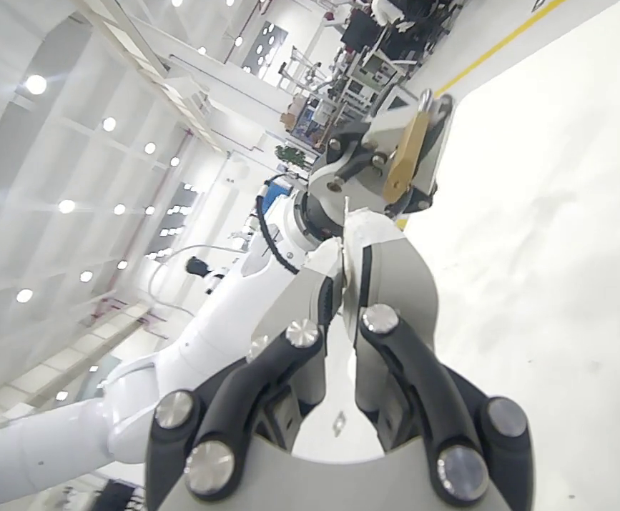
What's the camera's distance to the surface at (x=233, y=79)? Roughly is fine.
Its depth is about 486 centimetres.
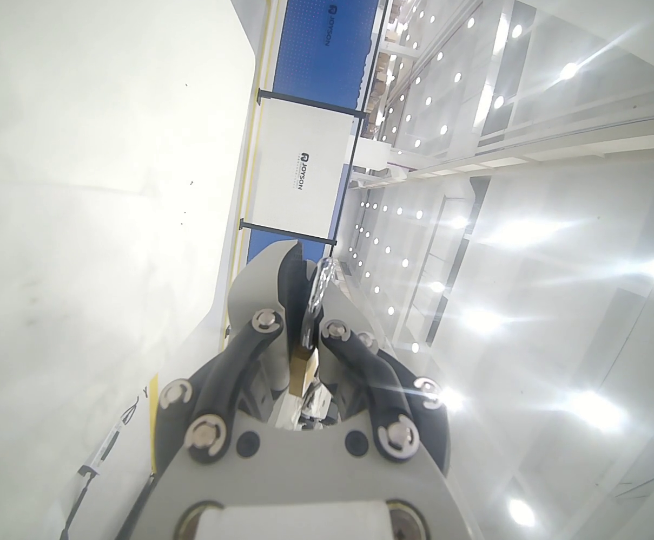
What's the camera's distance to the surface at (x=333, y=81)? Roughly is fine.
Its depth is about 255 centimetres.
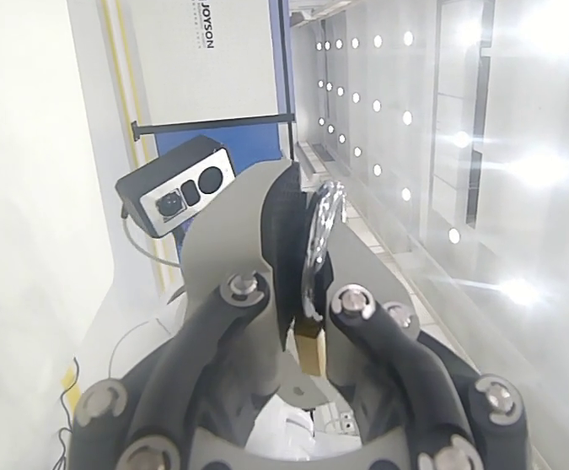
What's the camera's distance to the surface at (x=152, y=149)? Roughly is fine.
Its depth is about 303 centimetres.
